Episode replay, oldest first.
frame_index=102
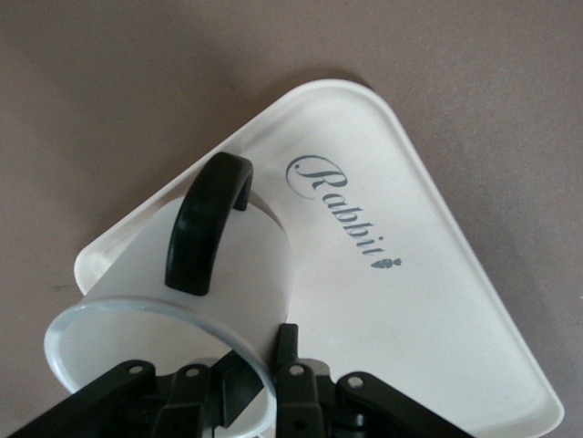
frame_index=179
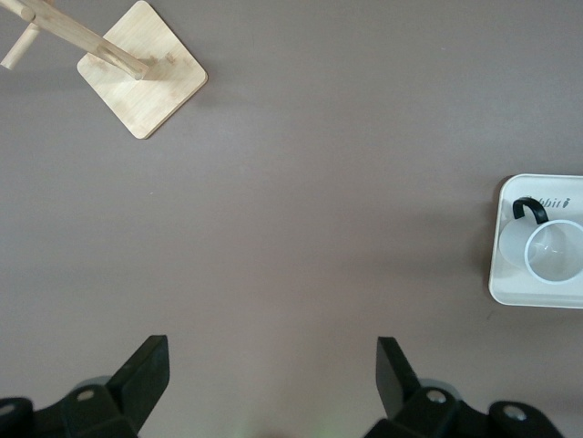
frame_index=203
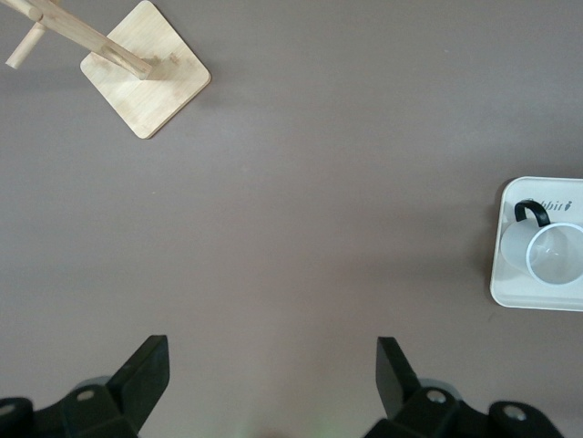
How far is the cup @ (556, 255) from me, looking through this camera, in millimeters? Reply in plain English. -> Roughly 584 millimeters from the viewpoint.
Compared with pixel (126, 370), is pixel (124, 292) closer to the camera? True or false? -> false
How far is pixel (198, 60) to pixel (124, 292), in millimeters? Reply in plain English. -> The distance is about 429 millimeters.
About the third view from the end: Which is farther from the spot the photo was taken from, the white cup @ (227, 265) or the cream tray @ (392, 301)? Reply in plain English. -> That's the cream tray.
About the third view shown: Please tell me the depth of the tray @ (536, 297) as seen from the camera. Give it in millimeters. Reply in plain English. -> The tray @ (536, 297) sits about 598 millimeters away.
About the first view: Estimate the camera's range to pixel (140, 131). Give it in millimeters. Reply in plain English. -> Approximately 183 millimeters.
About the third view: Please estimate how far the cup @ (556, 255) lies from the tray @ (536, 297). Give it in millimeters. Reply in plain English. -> roughly 76 millimeters
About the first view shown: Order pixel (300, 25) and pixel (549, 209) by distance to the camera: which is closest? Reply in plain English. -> The nearer one is pixel (300, 25).
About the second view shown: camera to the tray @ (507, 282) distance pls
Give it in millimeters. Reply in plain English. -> 596 millimeters.
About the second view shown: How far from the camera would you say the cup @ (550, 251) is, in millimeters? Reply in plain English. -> Estimated at 583 millimeters.
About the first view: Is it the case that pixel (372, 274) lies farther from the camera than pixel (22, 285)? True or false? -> false
